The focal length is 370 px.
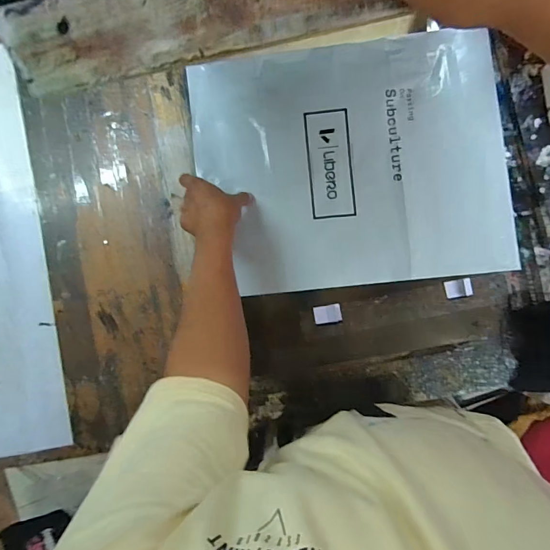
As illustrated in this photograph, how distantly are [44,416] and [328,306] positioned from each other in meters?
0.501

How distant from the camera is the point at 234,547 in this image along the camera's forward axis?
227mm

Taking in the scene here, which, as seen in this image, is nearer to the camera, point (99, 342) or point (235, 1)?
point (235, 1)

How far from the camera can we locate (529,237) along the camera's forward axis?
23.81 inches

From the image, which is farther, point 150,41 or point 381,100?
point 381,100

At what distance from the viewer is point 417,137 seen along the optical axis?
616mm

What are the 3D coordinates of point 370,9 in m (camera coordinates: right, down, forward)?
(0.046, -0.128, 0.179)

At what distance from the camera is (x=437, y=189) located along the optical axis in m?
0.606

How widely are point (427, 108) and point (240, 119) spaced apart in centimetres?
31.1

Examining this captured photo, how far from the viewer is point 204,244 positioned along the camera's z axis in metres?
0.496

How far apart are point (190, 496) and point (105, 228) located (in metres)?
0.509

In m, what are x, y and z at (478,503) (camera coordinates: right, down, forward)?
(0.142, 0.159, 0.261)

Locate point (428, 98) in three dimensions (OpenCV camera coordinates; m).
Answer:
(0.254, -0.292, 0.617)

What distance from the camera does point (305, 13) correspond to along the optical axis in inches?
7.03

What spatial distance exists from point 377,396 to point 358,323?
0.118 meters

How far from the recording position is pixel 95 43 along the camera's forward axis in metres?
0.178

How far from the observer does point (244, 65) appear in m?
0.638

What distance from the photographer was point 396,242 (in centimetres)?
60.8

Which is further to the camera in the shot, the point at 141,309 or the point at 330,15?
the point at 141,309

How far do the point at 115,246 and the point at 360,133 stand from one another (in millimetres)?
460

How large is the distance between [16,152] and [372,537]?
77.3 cm
